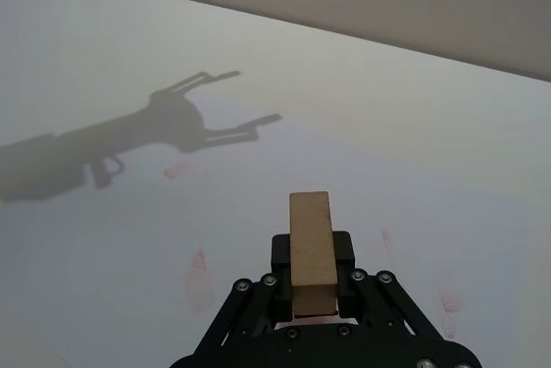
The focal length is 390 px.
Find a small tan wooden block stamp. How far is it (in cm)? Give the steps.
Location: (312, 247)
Opposite edges: (310, 192), (315, 315)
Size in pixels = √((315 - 310)² + (315 - 192)²) = 123 px
Actual size ≈ 5.1 cm
Distance from the camera = focal length × actual size / size in pixels = 390 × 5.1 / 123 = 16.2 cm
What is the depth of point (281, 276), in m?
0.154
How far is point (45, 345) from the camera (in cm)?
19.1
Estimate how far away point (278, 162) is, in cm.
29.9
